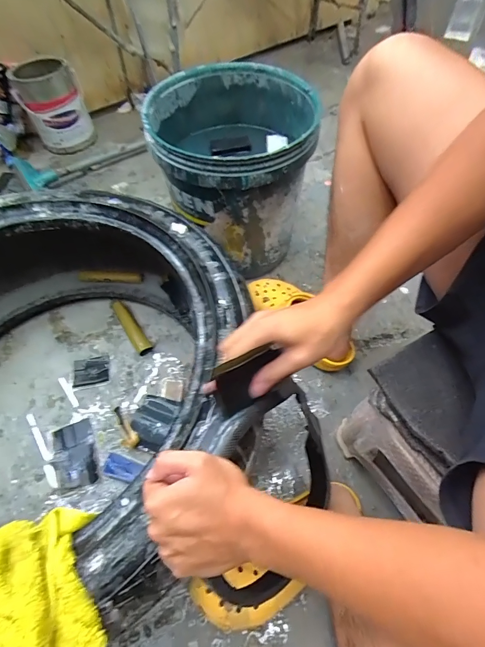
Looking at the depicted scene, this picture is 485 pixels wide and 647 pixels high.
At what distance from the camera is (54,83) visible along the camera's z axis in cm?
96.9

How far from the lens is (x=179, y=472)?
29.0cm

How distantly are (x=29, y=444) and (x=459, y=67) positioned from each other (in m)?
0.83

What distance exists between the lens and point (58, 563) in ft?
1.00

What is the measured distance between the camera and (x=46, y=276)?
2.587ft

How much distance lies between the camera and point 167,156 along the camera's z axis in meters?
0.56

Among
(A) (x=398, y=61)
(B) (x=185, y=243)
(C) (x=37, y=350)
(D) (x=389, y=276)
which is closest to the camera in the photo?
(D) (x=389, y=276)

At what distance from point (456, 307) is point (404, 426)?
153 mm

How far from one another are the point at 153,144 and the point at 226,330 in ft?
1.14

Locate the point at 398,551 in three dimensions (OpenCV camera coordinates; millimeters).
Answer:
(93, 135, 203)

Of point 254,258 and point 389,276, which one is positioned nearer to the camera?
point 389,276

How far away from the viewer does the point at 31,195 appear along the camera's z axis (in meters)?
0.60

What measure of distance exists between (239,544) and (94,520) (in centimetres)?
17.0

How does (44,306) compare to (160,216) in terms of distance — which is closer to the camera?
(160,216)

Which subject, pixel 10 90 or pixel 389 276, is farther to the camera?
pixel 10 90

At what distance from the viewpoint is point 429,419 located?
1.361ft

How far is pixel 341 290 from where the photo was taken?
0.33 meters

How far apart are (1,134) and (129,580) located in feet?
4.04

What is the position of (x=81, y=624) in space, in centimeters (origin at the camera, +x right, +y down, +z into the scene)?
(-13.4, 25.0, 28.5)

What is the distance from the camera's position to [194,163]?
0.54 meters

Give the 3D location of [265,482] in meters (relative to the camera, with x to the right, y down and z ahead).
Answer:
(0.039, 0.266, 0.576)

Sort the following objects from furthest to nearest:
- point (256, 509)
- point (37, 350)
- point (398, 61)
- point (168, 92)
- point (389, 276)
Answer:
point (37, 350)
point (168, 92)
point (398, 61)
point (389, 276)
point (256, 509)

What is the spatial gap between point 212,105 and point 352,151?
41.1 centimetres
